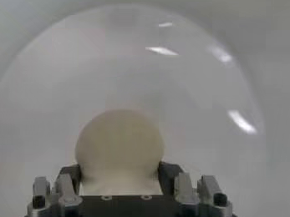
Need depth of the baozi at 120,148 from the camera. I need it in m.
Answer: Approx. 0.226 m
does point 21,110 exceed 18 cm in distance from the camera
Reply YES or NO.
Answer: YES
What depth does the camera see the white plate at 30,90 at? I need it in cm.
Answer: Approx. 28.0 cm
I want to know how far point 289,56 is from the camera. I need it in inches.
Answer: Approx. 15.0 in
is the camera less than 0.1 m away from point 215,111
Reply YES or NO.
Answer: NO
